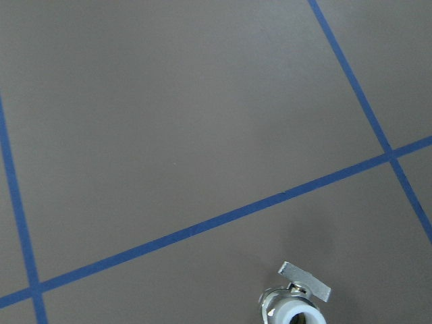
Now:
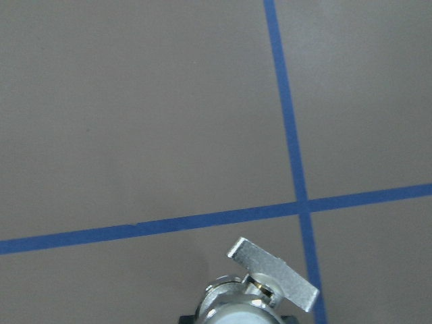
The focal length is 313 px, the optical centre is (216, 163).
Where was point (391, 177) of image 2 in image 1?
out of view
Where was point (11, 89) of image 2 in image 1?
[200, 130]
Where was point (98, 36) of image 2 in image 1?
[237, 76]
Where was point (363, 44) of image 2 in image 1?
[408, 17]
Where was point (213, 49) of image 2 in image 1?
[313, 57]
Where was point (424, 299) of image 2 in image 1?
out of view
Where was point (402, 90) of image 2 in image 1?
out of view
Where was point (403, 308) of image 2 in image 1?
out of view
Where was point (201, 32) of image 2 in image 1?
[300, 48]
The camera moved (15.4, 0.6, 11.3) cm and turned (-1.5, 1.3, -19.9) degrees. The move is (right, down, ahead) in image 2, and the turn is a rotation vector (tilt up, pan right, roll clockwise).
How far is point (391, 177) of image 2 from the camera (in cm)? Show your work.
Same point in image 1: out of view, so can't triangulate
Depth: about 27.9 cm
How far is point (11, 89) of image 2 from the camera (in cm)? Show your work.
Same point in image 1: (200, 130)
Lens distortion: small
Corrected for the turn = (200, 130) rotated by (1.5, -1.3, 19.9) degrees = (207, 117)
Disparity in x = 207 - 11 = 196 px
Pixels from centre = 207 - 216 = -9 px
Depth = (focal length * move right - pixels from centre * move ahead) / disparity = (313 * 15.4 - (-9) * 11.3) / 196 = (4820.2 - (-101.7)) / 196 = 4921.9 / 196 = 25.1 cm
